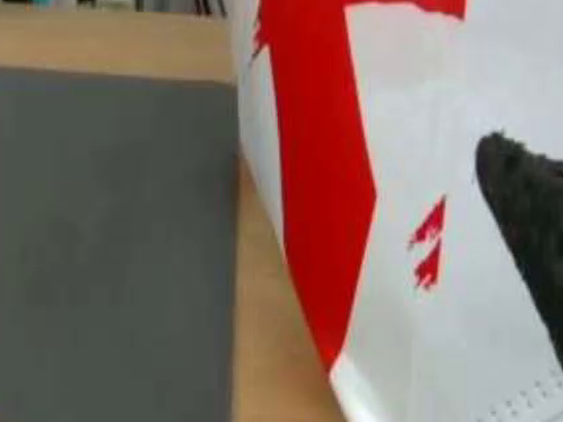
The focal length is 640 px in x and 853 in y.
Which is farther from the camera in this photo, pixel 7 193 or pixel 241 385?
pixel 7 193

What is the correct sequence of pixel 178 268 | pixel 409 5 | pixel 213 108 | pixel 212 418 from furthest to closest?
pixel 213 108
pixel 178 268
pixel 212 418
pixel 409 5

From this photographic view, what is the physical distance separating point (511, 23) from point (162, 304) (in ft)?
0.67

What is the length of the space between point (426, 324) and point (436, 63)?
0.07 meters

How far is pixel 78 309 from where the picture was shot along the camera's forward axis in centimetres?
32.6

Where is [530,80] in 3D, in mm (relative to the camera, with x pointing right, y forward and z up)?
(75, 215, 30)

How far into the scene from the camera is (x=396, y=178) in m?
0.23

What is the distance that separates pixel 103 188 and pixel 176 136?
101mm

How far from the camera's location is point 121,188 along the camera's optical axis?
0.43 metres

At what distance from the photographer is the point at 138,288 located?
0.35 m

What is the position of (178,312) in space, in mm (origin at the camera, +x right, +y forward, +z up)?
(-55, 339, -40)

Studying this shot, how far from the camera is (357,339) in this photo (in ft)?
0.83

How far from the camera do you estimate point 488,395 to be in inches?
9.88

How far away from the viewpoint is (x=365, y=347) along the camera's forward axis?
0.25 meters

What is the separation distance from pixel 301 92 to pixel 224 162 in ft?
0.85

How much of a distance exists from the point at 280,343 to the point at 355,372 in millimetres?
84

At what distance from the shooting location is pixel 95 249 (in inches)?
14.55

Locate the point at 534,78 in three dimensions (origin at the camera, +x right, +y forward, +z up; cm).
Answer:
(7.6, 21.4, 3.1)

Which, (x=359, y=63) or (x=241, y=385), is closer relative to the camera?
(x=359, y=63)

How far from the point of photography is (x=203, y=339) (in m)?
0.33

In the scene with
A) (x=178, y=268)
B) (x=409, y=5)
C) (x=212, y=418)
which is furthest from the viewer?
(x=178, y=268)

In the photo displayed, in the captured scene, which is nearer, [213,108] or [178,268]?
[178,268]

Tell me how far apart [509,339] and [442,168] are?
5.5 cm
